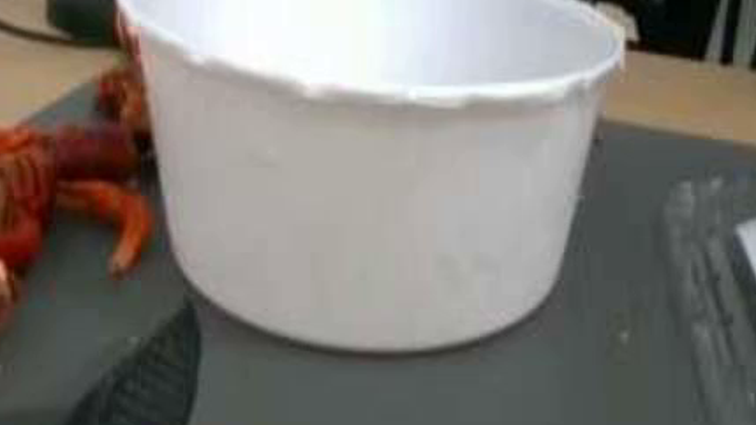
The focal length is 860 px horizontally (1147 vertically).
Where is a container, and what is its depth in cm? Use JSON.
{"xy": [370, 115], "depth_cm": 29.4}
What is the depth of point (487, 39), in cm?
48.1
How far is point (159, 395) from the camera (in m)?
0.106
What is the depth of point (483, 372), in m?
0.344
